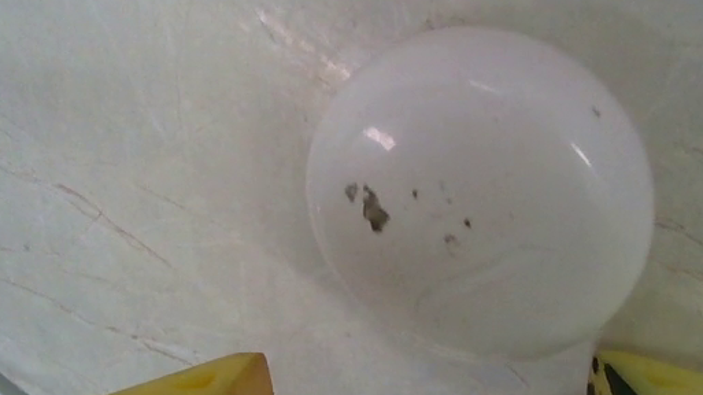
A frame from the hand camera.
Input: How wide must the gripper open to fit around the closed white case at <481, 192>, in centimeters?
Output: 4.8 cm.
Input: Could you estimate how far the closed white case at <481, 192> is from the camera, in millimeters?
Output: 66 mm.
